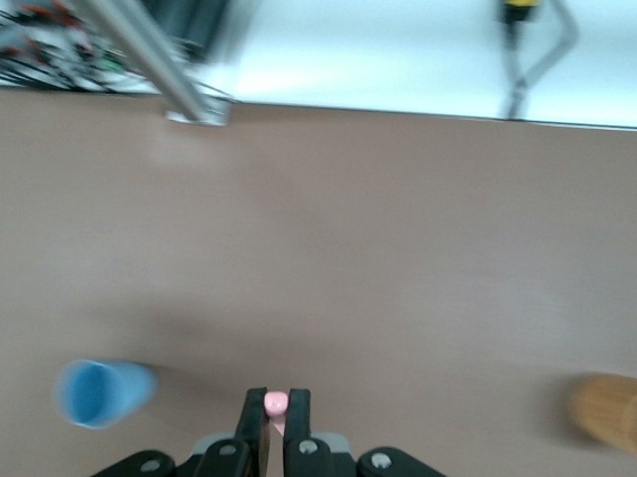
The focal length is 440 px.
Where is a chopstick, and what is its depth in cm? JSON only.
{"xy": [276, 404], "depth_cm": 14.8}
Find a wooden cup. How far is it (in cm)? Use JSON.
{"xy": [622, 416], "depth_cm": 43.7}
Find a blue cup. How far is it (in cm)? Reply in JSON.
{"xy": [101, 391], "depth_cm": 57.3}
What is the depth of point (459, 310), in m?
0.57
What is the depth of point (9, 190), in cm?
71.9
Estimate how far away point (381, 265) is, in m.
0.60
